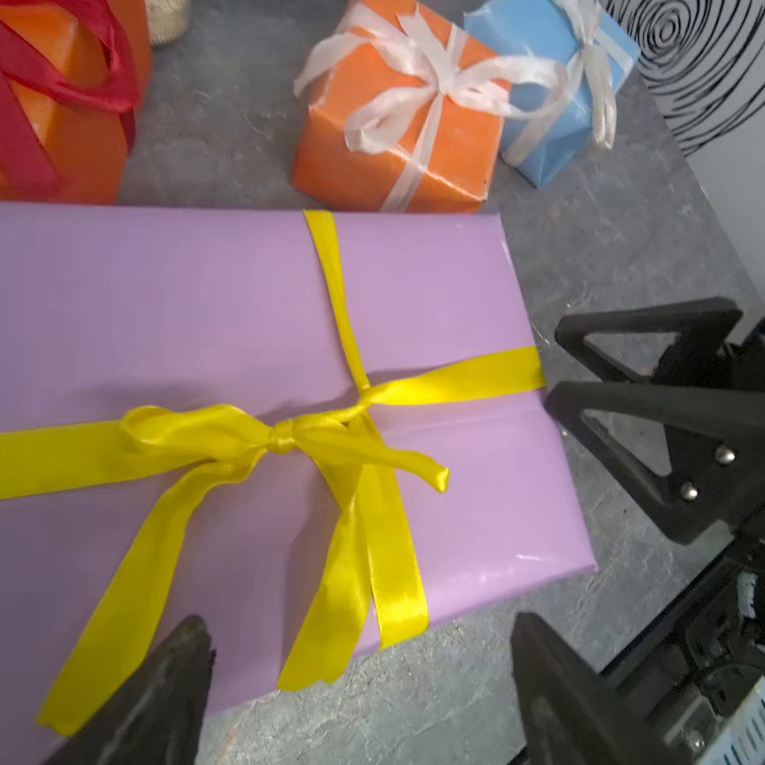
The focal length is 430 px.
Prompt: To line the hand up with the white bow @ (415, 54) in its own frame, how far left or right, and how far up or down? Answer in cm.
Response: Right by 4 cm; up by 15 cm

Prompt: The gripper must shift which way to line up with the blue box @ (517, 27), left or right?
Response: Right

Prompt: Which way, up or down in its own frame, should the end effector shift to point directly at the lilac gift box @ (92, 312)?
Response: Up

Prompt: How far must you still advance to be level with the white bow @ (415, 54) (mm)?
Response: About 294 mm

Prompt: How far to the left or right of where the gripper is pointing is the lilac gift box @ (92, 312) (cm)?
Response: Left by 9 cm

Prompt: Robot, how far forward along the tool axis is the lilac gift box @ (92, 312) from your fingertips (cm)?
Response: About 8 cm

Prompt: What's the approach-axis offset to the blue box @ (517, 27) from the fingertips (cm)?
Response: About 37 cm

